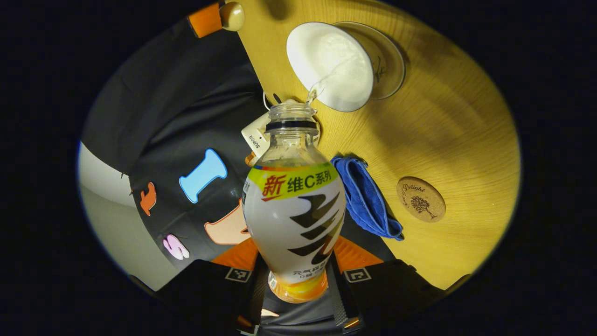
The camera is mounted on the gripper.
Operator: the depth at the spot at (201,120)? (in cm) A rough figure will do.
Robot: 61 centimeters
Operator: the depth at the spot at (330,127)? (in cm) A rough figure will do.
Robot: 29 centimeters
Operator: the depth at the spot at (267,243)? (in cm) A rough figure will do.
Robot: 7 centimeters
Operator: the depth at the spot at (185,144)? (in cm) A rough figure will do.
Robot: 58 centimeters
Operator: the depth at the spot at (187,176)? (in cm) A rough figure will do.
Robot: 60 centimeters
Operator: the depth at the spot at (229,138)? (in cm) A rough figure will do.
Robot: 61 centimeters
